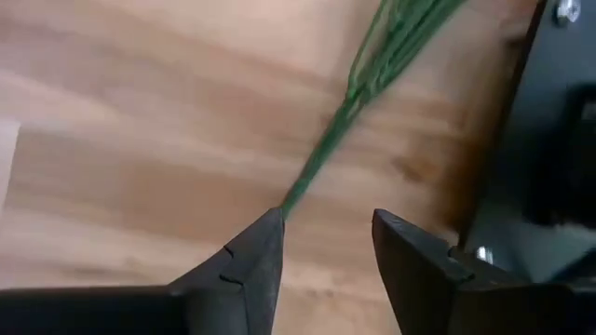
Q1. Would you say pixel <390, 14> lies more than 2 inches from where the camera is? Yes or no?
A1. yes

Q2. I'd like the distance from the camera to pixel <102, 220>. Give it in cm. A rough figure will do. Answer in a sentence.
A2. Along the camera's viewing axis, pixel <102, 220> is 12 centimeters out.

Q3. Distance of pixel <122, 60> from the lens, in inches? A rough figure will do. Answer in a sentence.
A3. Along the camera's viewing axis, pixel <122, 60> is 5 inches out.

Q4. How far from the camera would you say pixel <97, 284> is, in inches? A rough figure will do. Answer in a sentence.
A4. Pixel <97, 284> has a depth from the camera of 5 inches.

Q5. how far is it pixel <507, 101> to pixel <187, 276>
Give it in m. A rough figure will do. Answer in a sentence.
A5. From pixel <507, 101> to pixel <187, 276> it is 0.14 meters.

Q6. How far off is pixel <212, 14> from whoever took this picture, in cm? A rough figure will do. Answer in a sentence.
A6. From the viewpoint of this photo, pixel <212, 14> is 12 centimeters away.

